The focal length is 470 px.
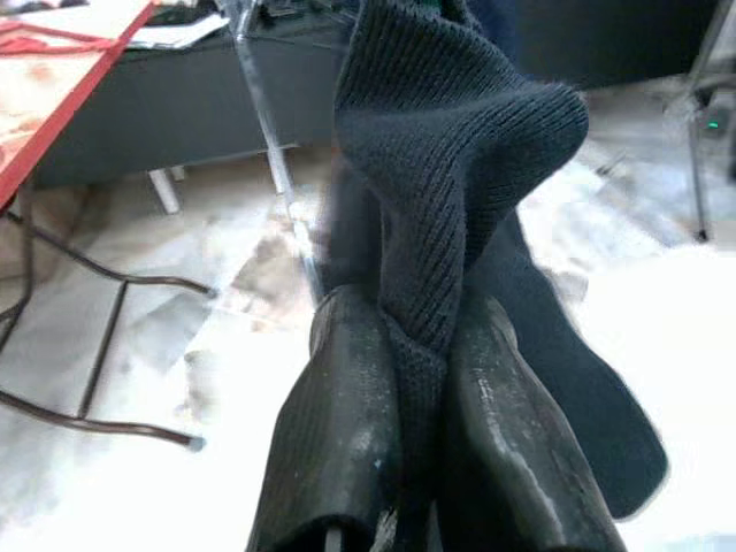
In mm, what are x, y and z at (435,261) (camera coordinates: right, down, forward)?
(9, -2, 67)

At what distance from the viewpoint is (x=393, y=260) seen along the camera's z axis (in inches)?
2.82

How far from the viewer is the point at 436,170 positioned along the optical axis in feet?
0.227

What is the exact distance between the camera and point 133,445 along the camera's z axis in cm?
96.9

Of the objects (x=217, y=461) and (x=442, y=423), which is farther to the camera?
(x=217, y=461)

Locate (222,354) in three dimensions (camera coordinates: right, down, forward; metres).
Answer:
(-0.361, 0.192, 1.132)

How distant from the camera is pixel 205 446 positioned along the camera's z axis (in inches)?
37.63

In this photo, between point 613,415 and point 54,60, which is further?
point 54,60

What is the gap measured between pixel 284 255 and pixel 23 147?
945 millimetres

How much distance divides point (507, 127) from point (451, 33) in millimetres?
22

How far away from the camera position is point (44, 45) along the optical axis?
26.44 inches

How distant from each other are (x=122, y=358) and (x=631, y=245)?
1.377m

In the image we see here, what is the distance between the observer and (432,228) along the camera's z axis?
0.067 meters

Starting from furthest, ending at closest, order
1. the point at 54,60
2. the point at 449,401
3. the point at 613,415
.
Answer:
the point at 54,60, the point at 613,415, the point at 449,401

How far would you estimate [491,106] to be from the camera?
0.075 m

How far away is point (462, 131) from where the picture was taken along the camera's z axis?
72 mm

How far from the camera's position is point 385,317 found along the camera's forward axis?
0.071 meters

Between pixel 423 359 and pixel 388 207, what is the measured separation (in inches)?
1.01

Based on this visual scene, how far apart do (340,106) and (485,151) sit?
0.033 m

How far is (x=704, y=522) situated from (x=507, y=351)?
0.979 meters

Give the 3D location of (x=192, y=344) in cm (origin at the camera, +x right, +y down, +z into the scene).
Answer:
(-44.8, 17.2, 116.6)

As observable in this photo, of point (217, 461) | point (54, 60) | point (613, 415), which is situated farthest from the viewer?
point (217, 461)

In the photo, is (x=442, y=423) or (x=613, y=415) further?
(x=613, y=415)
